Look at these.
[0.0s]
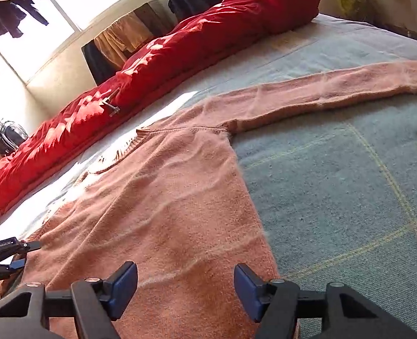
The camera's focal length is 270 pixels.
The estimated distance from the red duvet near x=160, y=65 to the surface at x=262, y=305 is seventy-nine centimetres.
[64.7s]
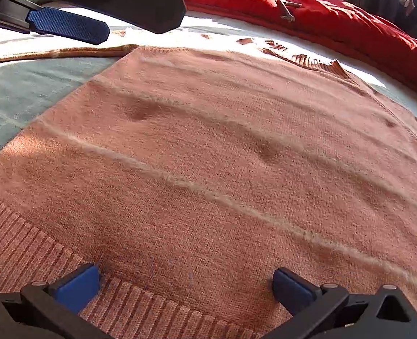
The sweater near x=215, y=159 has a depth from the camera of twenty-one centimetres.
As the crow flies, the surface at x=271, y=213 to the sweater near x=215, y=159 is six centimetres.
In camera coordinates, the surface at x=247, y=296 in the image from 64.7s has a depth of fourteen centimetres.
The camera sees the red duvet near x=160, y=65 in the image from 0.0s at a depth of seventy-seven centimetres.
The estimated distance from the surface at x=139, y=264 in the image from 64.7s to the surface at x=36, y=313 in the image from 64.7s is eight centimetres.
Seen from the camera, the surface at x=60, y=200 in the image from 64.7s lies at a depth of sixteen centimetres.
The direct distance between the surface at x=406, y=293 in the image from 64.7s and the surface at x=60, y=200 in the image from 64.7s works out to twenty-six centimetres.
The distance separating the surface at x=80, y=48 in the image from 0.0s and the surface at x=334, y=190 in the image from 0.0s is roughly two hundred sixty centimetres.
